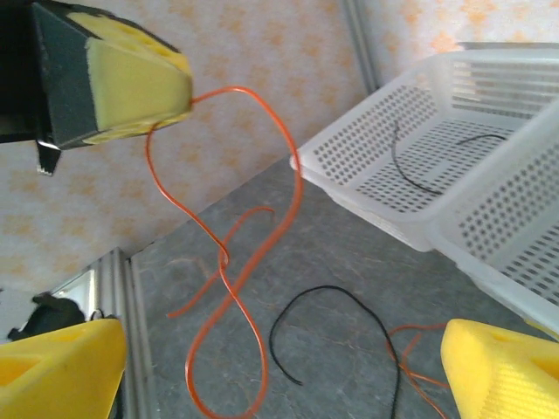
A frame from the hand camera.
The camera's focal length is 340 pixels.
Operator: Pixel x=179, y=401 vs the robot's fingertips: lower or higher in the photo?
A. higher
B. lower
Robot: B
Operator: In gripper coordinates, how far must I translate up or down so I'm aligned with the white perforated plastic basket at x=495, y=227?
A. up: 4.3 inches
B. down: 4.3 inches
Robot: B
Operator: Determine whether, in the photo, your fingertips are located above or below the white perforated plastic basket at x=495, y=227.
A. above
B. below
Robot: B
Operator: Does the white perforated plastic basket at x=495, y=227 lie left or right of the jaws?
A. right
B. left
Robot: A
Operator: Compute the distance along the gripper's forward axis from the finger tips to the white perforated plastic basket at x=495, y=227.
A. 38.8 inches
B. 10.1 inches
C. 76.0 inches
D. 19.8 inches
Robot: B
